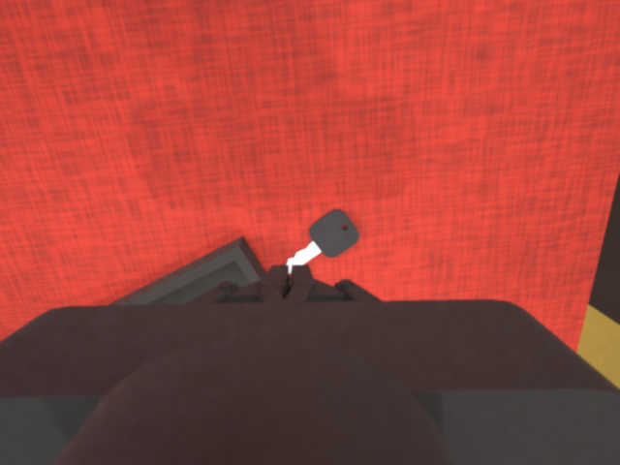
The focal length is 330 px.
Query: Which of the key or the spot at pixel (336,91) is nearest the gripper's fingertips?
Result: That's the key.
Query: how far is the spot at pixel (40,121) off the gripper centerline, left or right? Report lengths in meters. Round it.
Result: It comes to 0.14 m to the left.
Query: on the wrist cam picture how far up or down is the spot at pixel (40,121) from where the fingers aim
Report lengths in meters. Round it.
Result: Offset is 0.07 m up.
